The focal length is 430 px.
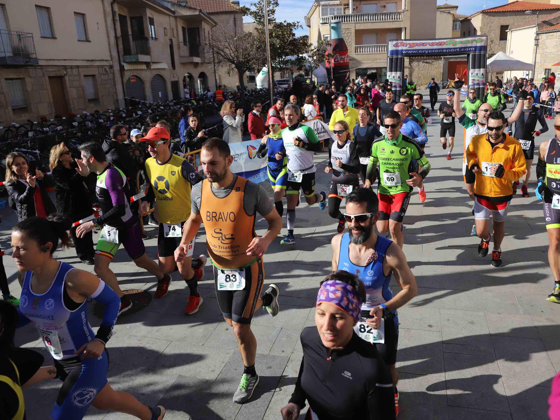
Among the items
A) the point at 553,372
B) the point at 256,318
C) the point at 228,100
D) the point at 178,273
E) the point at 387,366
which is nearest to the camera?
the point at 387,366

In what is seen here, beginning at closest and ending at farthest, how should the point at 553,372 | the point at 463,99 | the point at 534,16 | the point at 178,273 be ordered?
the point at 553,372 < the point at 178,273 < the point at 463,99 < the point at 534,16

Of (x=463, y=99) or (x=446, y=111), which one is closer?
(x=446, y=111)

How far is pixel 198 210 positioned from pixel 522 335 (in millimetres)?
3261

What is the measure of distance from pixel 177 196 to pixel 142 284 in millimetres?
1686

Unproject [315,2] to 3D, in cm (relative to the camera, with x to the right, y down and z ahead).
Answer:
(524, -3016, 6179)

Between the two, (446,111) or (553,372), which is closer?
(553,372)

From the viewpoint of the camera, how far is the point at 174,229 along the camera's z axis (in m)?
4.85

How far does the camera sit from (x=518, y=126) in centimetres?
884

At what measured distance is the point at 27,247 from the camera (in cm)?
257

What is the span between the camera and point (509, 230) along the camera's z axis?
22.4 ft

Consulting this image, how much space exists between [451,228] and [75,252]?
6302 mm

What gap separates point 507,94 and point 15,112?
2949 cm

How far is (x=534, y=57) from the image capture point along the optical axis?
39.3 m

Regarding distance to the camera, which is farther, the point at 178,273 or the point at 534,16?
the point at 534,16

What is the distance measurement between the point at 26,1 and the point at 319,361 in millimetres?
20129

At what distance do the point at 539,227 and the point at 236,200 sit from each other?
19.1 feet

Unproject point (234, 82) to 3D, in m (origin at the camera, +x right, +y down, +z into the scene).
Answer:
(-5.46, -15.33, 51.36)

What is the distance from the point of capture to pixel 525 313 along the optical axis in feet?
14.4

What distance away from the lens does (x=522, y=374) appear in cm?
351

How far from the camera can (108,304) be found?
276 centimetres

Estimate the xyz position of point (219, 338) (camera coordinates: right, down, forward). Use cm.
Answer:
(-62, 132, 437)

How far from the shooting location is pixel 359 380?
202 centimetres
